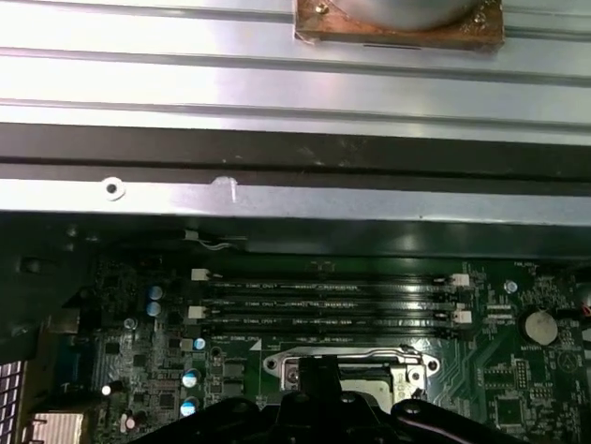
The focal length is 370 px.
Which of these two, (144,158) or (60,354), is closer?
(144,158)

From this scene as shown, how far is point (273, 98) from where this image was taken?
0.267m

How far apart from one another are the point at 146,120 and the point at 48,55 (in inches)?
3.44

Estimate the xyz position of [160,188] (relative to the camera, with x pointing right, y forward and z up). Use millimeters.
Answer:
(-28, 77, 7)

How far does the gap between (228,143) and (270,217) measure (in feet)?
0.058

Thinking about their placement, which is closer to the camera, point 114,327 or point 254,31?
point 114,327

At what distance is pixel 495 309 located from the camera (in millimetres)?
226

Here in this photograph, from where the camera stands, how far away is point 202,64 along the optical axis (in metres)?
0.268

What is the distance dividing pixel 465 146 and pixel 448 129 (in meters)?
0.208

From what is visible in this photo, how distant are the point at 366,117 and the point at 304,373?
192 mm

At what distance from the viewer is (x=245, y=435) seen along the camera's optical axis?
0.101 meters

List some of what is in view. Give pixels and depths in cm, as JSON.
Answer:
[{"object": "cpu", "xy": [366, 377], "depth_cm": 20.7}, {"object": "socket", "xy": [408, 364], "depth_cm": 21.2}]

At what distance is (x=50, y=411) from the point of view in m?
0.175

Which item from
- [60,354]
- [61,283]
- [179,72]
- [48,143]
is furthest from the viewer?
[179,72]

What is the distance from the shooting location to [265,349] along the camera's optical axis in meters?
0.213

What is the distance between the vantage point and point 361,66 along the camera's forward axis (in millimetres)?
276

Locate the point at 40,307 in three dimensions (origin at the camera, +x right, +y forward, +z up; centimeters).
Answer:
(-10.4, 14.9, -3.5)

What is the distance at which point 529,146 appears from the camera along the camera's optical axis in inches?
3.22
